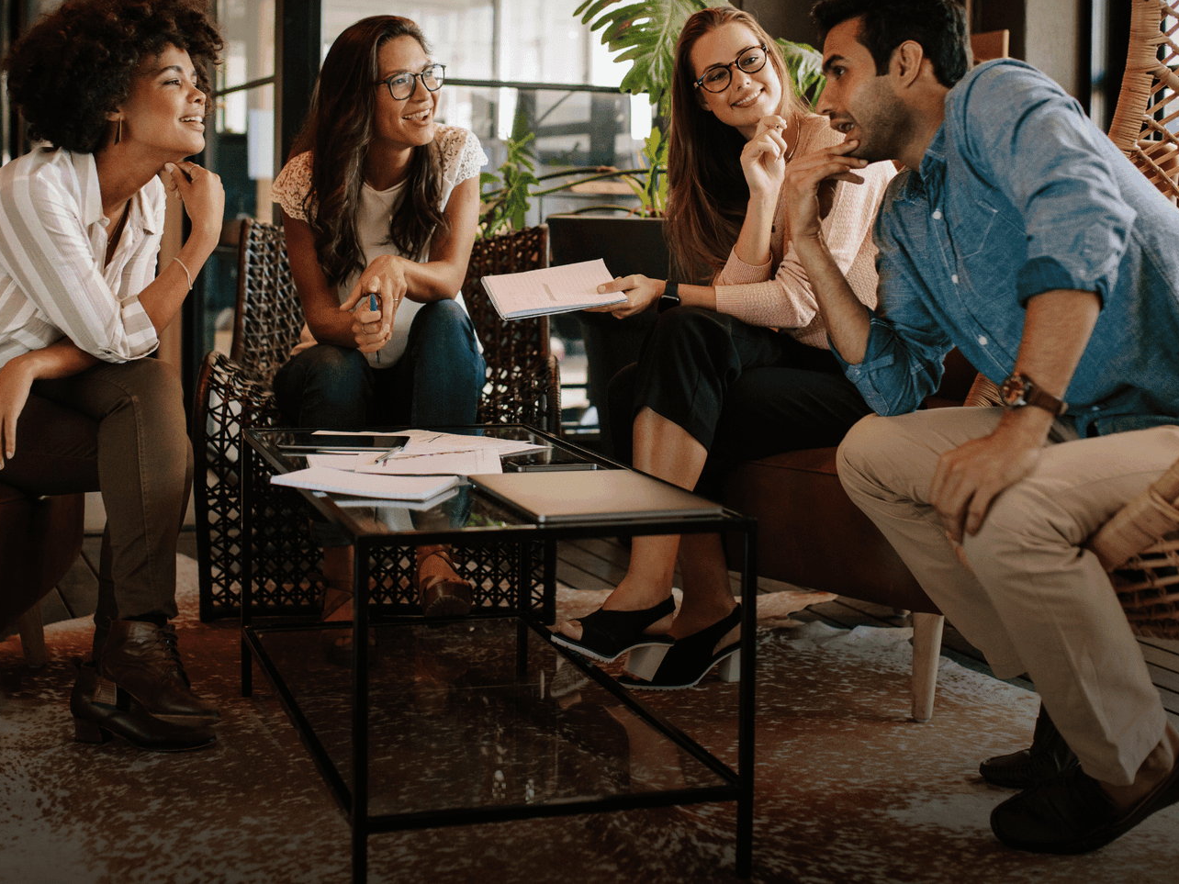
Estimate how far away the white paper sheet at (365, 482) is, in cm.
149.9
